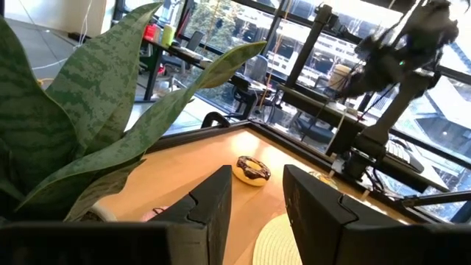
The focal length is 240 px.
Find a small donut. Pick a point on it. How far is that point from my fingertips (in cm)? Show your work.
Where the fingertips would meet: pixel (259, 177), depth ≈ 11.0 cm
Small donut: pixel (251, 170), depth ≈ 49.1 cm
Ahead = object depth - fingertip depth = 49.1 - 11.0 = 38.1 cm
Right of the fingertips ≈ 1.8 cm
Down from the fingertips ≈ 5.3 cm
Distance = sqrt(ahead^2 + right^2 + down^2) = sqrt(38.1^2 + 1.8^2 + 5.3^2) = 38.5 cm
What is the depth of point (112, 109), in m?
0.143
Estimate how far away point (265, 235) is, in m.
0.361
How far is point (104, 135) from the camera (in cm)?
14.4
